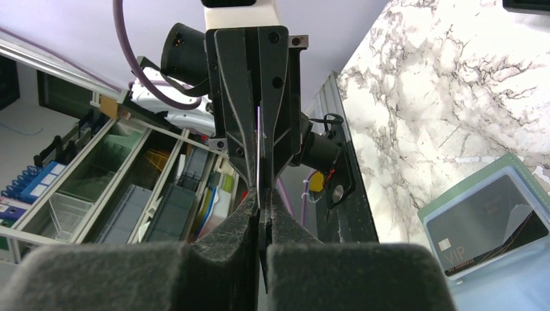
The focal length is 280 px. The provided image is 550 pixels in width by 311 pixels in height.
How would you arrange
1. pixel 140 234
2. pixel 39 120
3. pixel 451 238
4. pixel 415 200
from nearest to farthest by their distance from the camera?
pixel 451 238 → pixel 415 200 → pixel 140 234 → pixel 39 120

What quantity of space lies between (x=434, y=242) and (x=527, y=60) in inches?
7.35

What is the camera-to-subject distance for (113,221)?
2013 mm

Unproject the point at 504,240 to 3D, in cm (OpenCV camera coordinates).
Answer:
(17.1, 6.3, 20.9)

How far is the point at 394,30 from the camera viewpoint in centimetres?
50.0

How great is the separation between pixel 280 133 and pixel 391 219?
213 mm

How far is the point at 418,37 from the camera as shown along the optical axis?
0.424 metres

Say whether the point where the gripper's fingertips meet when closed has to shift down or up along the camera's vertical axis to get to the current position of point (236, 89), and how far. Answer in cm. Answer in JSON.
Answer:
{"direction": "up", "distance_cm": 6.5}

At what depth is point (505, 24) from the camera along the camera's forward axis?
288 millimetres

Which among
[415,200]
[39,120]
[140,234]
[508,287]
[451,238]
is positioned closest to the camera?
[508,287]

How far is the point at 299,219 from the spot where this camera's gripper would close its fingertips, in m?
0.445

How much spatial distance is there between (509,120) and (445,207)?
9.5 centimetres

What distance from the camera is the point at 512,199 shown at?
0.697 feet

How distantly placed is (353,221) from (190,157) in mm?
2378

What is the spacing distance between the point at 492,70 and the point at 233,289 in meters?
0.343

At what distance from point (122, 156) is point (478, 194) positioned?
2704mm

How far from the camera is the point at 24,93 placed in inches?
100.03

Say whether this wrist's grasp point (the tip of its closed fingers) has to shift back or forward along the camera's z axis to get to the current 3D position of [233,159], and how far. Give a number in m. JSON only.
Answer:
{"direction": "forward", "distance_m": 0.076}

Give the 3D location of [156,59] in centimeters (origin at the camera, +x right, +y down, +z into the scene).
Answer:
(-31.0, -25.1, 71.8)

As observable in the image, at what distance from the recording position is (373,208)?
38.0 cm

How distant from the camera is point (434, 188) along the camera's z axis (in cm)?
29.8

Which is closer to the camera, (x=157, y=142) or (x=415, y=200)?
(x=415, y=200)

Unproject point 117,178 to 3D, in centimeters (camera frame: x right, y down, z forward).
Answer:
(-125.3, 16.5, 218.6)

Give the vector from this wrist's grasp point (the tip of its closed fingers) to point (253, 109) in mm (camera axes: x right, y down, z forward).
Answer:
(-9, -50, 38)

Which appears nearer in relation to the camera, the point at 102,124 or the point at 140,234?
the point at 140,234

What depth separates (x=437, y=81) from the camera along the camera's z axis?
352 millimetres

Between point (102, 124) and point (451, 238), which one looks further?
point (102, 124)
